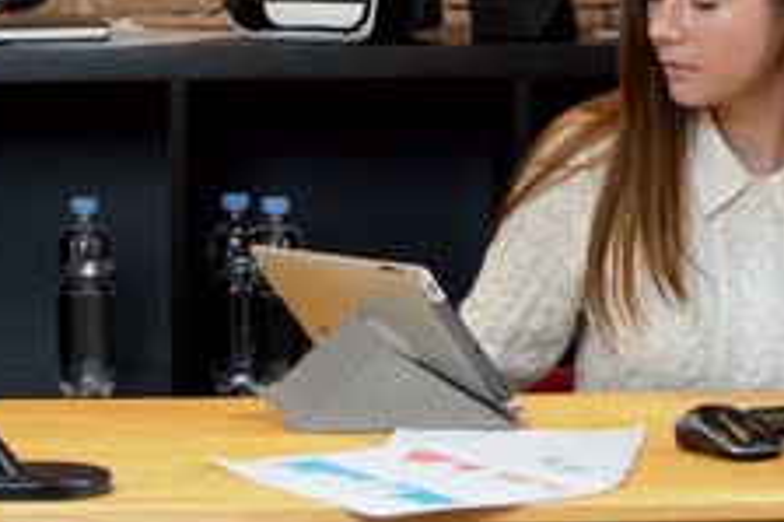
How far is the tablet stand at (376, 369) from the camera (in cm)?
270.7
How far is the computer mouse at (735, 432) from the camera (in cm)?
260.7
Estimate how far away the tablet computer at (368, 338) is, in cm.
270.1
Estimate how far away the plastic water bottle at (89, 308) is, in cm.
389.6
